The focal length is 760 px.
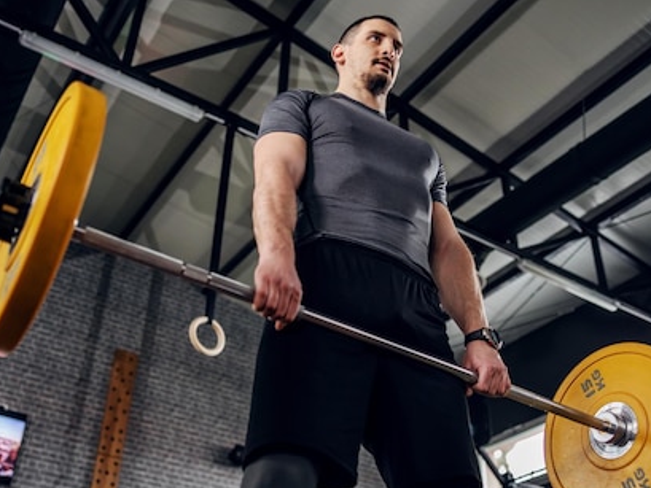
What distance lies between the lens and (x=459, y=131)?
580cm

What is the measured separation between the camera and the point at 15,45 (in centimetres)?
411

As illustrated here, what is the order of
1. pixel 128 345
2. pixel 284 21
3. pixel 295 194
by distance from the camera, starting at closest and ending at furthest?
1. pixel 295 194
2. pixel 284 21
3. pixel 128 345

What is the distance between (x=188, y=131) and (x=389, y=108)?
151cm

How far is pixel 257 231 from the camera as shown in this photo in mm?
1194

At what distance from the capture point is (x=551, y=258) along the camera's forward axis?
22.6ft

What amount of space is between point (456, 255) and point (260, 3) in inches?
154

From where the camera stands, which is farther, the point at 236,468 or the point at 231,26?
the point at 236,468

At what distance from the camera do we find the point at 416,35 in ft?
16.9

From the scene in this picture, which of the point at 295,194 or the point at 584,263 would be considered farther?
the point at 584,263

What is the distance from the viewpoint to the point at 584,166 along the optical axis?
4.87 m

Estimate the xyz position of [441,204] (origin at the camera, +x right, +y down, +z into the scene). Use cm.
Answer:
(24, -8, 160)

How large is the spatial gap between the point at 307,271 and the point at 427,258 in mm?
269

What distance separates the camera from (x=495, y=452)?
743 centimetres

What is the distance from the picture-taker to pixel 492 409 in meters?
7.88

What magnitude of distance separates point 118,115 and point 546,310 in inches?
174

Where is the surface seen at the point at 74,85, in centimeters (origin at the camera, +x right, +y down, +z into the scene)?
(-31, -20, 96)

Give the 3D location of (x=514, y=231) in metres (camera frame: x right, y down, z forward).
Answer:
(1.35, -0.09, 5.49)

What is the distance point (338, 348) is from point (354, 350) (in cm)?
3

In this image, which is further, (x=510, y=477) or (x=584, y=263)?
(x=584, y=263)

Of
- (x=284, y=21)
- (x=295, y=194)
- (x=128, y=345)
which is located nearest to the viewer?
(x=295, y=194)

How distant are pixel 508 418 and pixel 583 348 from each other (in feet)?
3.59

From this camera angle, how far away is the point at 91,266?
6.52 metres
